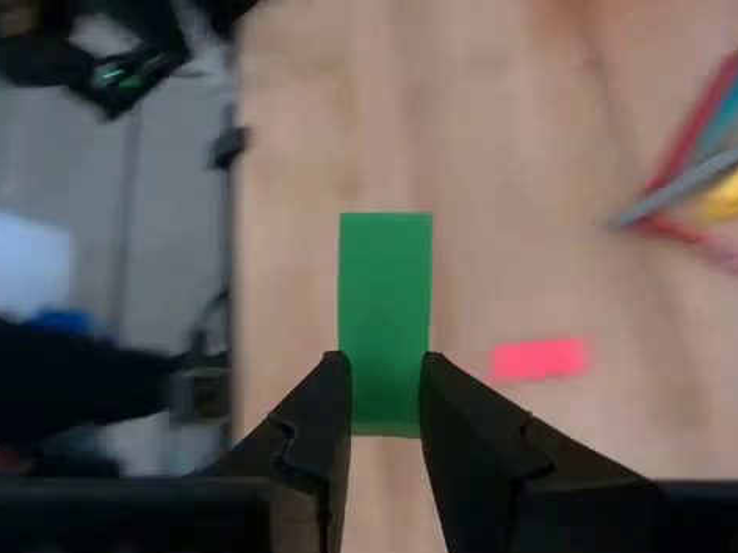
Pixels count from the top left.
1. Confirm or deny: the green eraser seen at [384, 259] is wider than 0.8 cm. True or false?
true
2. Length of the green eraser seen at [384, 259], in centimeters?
approximately 4.7 cm
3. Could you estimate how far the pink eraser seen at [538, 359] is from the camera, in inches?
approximately 11.2 in
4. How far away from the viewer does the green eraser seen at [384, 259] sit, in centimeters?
approximately 10.7 cm
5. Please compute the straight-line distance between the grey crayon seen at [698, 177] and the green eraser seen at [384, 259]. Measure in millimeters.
approximately 225 mm
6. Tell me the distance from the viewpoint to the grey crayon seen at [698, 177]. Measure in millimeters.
approximately 249 mm
